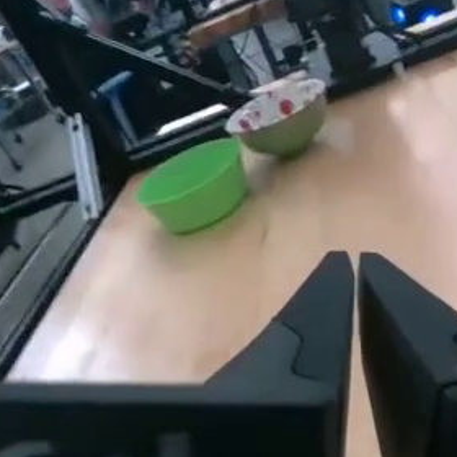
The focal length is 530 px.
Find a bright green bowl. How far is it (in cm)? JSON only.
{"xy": [190, 208], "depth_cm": 51.3}
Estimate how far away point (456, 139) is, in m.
0.499
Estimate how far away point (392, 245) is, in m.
0.393
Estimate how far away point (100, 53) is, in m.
0.702
